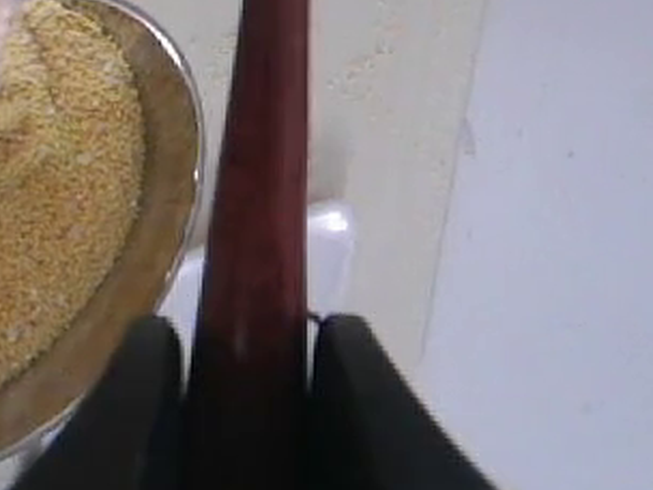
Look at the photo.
Measured from the camera, the spot at pixel column 608, row 164 is 23 inches away.
The nearer to the camera, of the spot at pixel column 106, row 359 and the spot at pixel column 164, row 364, is the spot at pixel column 164, row 364.
From the look of it, the spot at pixel column 147, row 5 is 15 inches from the camera.
